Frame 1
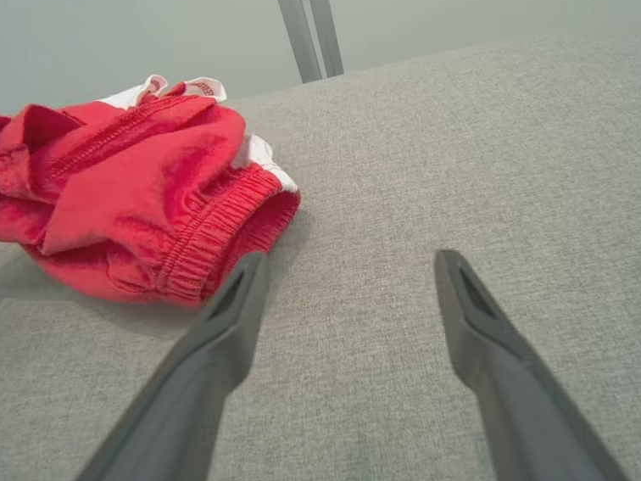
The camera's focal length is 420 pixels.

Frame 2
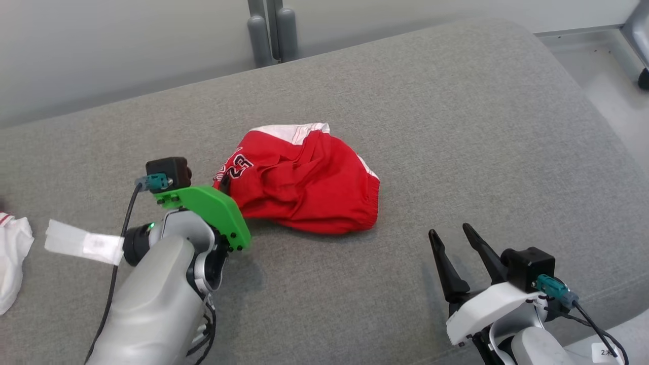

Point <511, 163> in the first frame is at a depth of 9.7 inches.
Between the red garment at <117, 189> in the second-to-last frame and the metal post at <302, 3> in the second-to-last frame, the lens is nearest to the red garment.
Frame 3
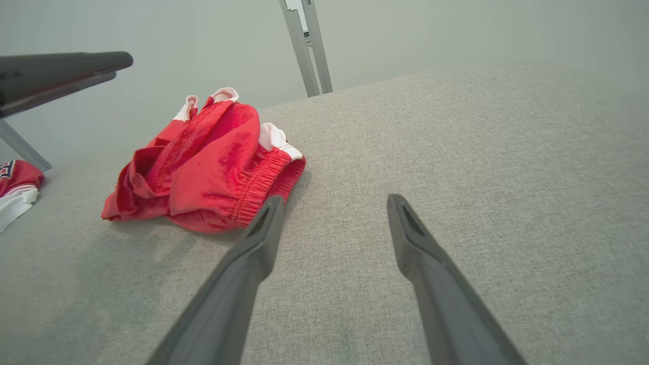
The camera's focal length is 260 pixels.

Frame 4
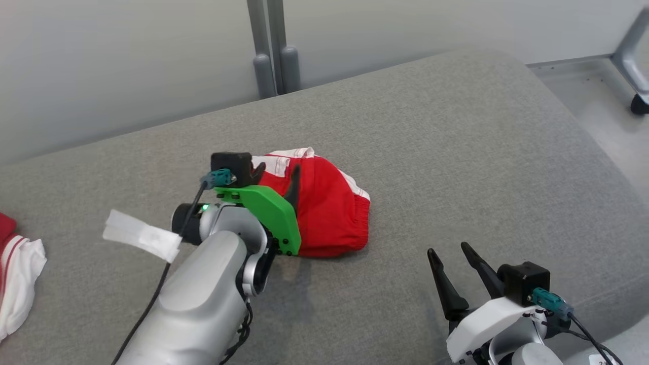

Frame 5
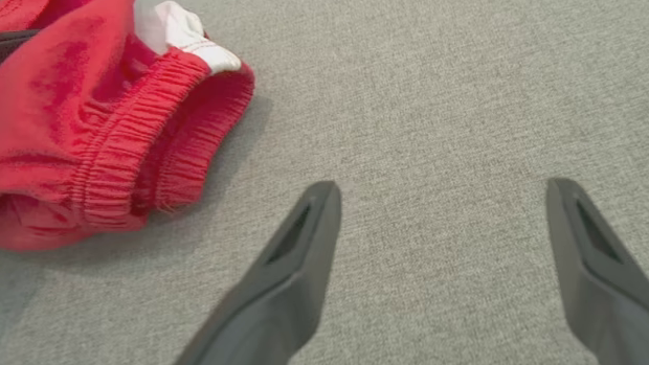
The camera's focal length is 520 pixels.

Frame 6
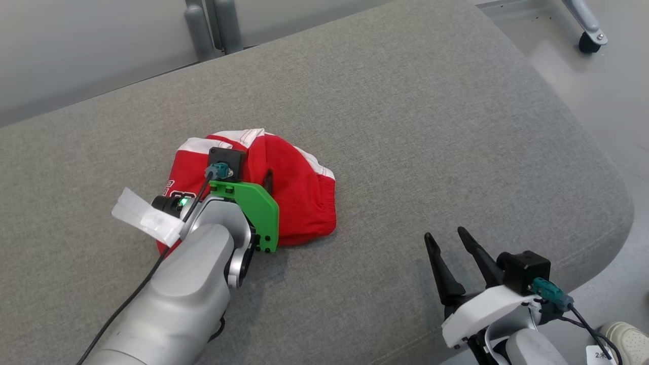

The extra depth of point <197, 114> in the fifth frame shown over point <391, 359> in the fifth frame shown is 2.6 inches.
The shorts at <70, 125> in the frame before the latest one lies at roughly 8.0 inches from the camera.
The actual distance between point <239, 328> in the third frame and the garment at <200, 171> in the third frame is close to 6.7 inches.
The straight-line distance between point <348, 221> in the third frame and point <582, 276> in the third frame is 6.3 inches.
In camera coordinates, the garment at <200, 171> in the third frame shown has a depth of 8.2 inches.
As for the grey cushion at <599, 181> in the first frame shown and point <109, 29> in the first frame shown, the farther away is point <109, 29> in the first frame shown.
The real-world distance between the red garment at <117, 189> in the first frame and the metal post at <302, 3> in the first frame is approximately 23.2 inches.
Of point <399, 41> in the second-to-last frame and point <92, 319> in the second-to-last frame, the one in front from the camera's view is point <92, 319> in the second-to-last frame.
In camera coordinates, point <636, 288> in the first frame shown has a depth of 6.9 inches.
